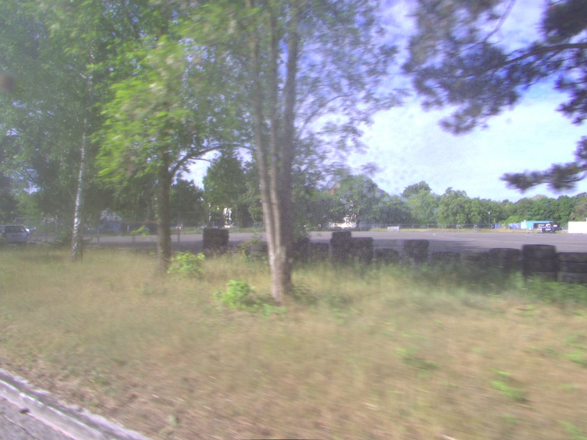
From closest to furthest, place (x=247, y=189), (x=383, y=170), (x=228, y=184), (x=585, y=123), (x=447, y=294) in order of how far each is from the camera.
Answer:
(x=383, y=170) → (x=447, y=294) → (x=585, y=123) → (x=228, y=184) → (x=247, y=189)

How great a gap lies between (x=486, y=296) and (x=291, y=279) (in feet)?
12.1

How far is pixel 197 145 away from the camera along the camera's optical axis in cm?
773

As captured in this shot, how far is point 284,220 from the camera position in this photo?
5.50m

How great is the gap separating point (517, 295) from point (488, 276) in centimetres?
102

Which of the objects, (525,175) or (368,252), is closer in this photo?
(525,175)

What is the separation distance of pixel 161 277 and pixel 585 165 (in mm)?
7979

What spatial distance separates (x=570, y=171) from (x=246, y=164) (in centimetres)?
672

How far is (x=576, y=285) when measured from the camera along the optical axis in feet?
25.4

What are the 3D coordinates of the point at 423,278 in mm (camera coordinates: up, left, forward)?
(-1204, -2764, 7773)

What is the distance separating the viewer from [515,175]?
7.02 m

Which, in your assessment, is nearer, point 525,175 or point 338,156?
point 338,156

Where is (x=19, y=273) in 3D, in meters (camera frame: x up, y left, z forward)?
(-1.26, 6.69, 8.52)

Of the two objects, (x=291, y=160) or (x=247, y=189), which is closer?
(x=291, y=160)

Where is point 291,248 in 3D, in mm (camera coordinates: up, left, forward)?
(-416, 37, 5539)

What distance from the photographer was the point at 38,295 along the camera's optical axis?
620cm

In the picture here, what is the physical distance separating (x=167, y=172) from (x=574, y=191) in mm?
8096

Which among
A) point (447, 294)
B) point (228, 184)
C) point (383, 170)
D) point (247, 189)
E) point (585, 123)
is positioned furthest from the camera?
point (247, 189)

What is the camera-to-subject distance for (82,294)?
245 inches

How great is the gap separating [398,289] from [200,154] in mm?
5315

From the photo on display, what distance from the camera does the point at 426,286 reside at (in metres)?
6.53

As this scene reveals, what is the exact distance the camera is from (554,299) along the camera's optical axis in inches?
231

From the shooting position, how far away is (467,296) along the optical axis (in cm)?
603
